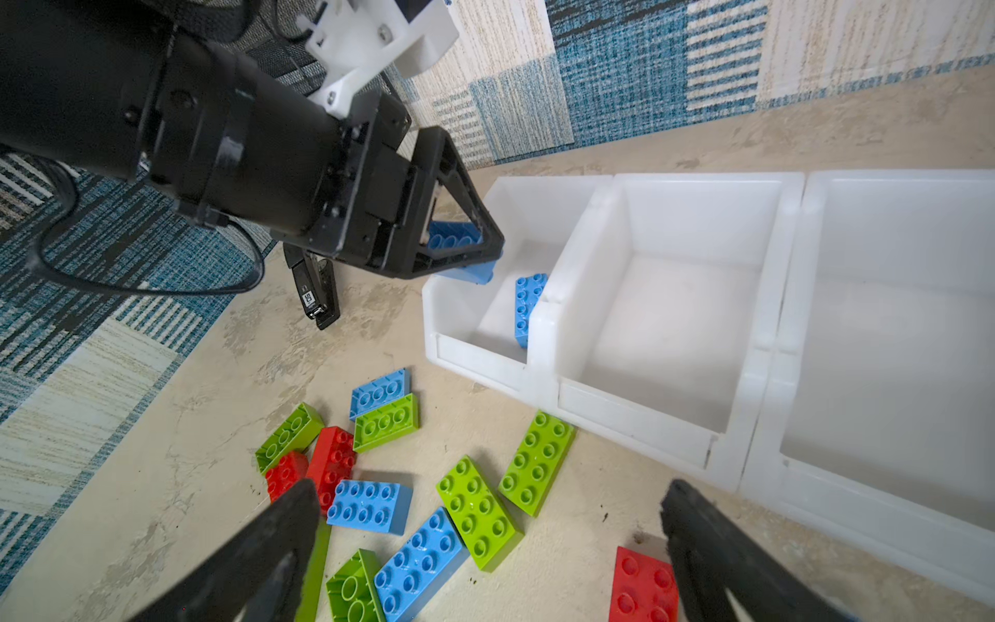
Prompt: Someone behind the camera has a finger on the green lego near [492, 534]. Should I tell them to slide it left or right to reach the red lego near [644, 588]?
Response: right

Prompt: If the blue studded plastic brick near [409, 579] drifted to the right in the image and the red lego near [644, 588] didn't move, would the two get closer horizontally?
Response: yes

